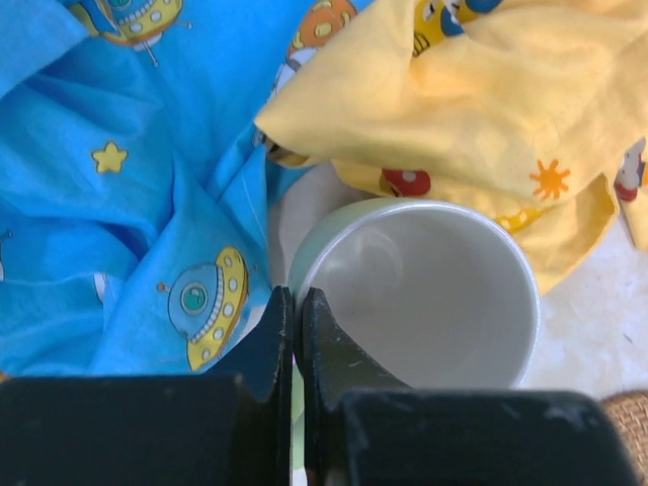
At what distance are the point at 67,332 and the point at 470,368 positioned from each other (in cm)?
19.6

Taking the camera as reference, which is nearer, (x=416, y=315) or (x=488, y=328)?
(x=488, y=328)

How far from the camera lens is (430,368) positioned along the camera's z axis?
183 mm

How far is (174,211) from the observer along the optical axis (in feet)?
0.608

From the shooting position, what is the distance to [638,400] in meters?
0.262

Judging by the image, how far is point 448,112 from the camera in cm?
18.1

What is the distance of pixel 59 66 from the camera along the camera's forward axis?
164 mm

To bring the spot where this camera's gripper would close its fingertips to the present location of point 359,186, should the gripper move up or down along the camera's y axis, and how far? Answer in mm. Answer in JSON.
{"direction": "up", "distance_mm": 45}

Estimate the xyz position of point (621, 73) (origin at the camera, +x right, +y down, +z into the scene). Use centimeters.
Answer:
(11.5, -6.6, 17.5)

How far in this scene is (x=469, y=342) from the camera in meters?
0.172

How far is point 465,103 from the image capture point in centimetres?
18.5

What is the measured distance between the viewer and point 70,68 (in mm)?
168

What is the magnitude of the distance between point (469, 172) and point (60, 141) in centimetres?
15.8

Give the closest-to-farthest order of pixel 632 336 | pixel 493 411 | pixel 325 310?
pixel 493 411
pixel 325 310
pixel 632 336

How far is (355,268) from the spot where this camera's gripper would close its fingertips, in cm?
8.7

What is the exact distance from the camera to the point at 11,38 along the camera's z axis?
0.128 metres

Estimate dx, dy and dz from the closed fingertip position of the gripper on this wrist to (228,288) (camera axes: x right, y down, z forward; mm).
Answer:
(-36, 1, 49)

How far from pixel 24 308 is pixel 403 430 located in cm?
24.1

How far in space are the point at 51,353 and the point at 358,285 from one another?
0.168 m

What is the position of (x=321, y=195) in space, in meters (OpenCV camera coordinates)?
(-0.002, -0.025, 0.235)

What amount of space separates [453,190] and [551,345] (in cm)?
12.3

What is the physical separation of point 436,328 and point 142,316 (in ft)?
0.405

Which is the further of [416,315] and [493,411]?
[416,315]

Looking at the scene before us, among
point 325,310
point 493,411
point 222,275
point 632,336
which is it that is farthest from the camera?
point 632,336

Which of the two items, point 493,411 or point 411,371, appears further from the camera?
point 411,371

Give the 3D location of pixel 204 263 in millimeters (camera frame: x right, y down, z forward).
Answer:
(-53, 9, 190)

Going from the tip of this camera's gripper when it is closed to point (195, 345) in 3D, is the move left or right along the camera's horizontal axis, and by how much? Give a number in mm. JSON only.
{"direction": "left", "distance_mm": 49}
